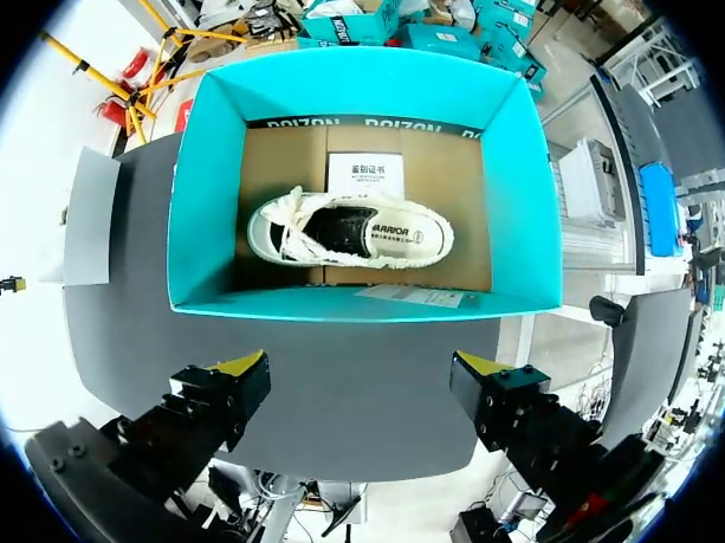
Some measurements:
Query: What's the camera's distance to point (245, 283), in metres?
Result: About 0.343 metres from the camera.
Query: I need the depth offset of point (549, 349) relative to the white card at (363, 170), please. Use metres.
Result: It's 0.746 metres deeper.
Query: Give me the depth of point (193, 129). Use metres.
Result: It's 0.199 metres away.
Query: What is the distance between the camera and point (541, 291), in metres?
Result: Roughly 0.233 metres.
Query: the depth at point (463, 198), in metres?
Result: I'd estimate 0.345 metres.
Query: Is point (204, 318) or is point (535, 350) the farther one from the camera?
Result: My answer is point (535, 350).
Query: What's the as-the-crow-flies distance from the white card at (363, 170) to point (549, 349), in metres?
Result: roughly 1.446 metres
